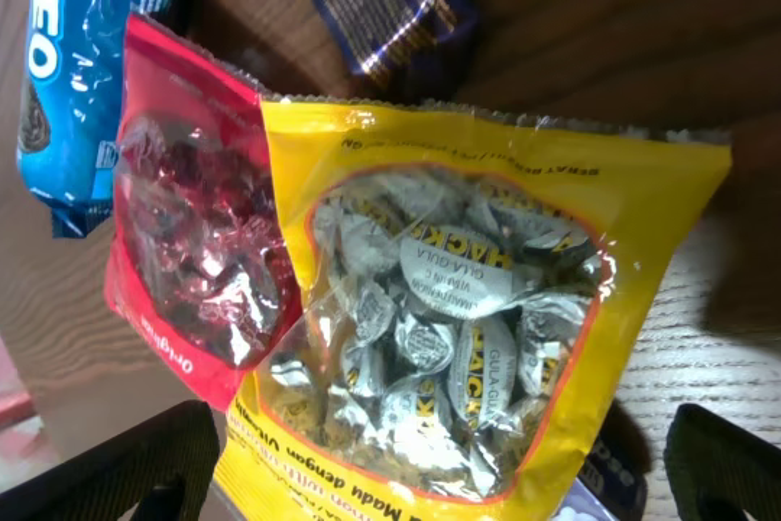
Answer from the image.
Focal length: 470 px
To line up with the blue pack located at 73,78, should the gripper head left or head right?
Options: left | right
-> left
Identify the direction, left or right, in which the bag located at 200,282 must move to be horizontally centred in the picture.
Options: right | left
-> right
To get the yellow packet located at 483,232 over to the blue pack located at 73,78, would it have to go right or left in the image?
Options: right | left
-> left
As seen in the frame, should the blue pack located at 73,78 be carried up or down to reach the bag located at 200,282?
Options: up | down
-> down
